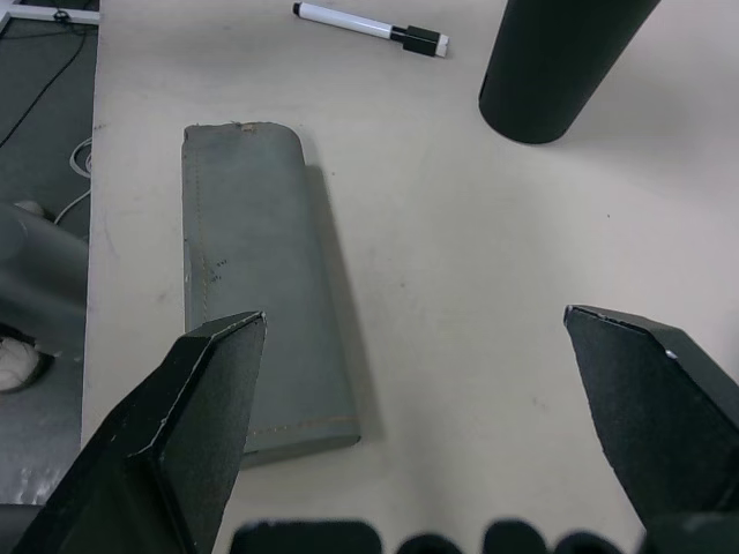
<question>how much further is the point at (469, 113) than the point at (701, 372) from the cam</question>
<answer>16.4 centimeters</answer>
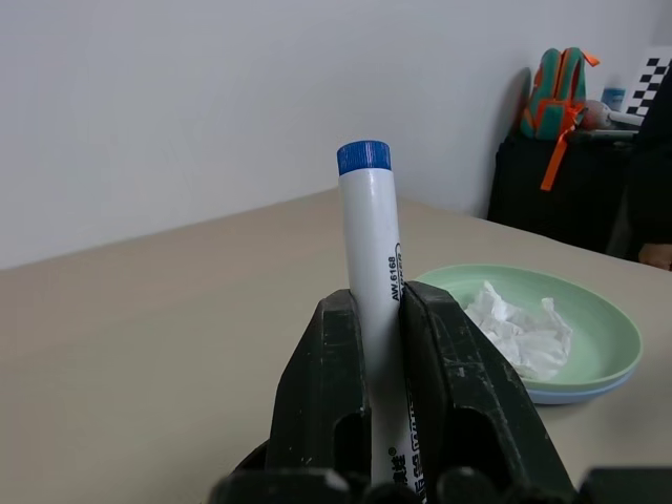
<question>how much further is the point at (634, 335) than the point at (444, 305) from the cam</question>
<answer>21.8 centimeters</answer>
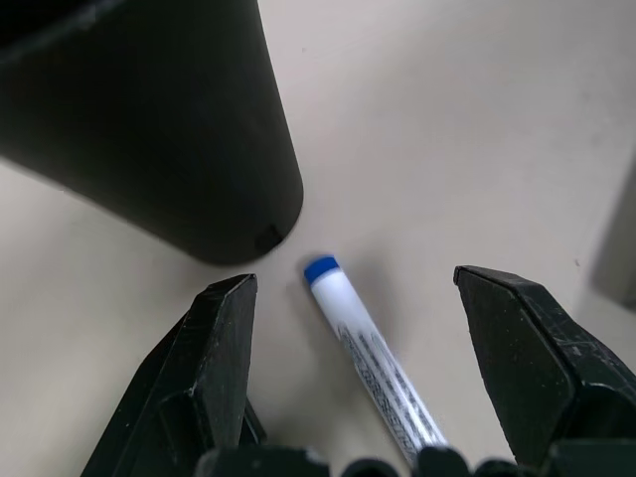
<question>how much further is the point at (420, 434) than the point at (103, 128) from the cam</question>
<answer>4.6 centimeters</answer>
